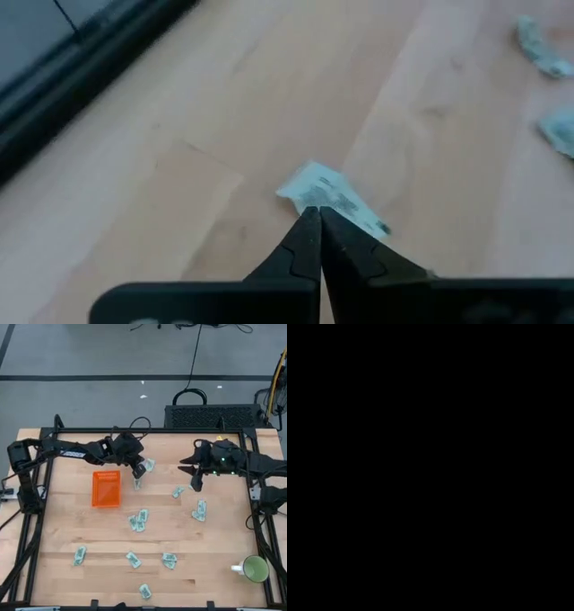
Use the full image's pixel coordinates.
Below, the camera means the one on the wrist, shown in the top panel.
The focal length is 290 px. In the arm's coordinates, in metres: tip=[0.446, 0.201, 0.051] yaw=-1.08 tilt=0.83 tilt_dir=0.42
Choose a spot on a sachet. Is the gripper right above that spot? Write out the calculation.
Sachet: at (327, 191)
Spot straight below the gripper: (302, 245)
Error right in the picture ≈ 0.015 m
Error up in the picture ≈ 0.030 m
Picture right, in the arm's axes = (cos(yaw), sin(yaw)) = (cos(-1.08), sin(-1.08)) = (0.471, -0.882)
Picture up, in the arm's axes = (-sin(yaw), cos(yaw)) = (0.882, 0.471)
Move = error right × picture right + error up × picture up = 0.015 × (0.471, -0.882) + 0.030 × (0.882, 0.471) = (0.034, 0.001) m
New position = tip + move = (0.446, 0.201) + (0.034, 0.001) = (0.480, 0.202) m
Distance to move = √(0.034² + 0.001²) = 0.034 m
Lined up (within 0.02 m)? 0.034 ≥ 0.02, so no
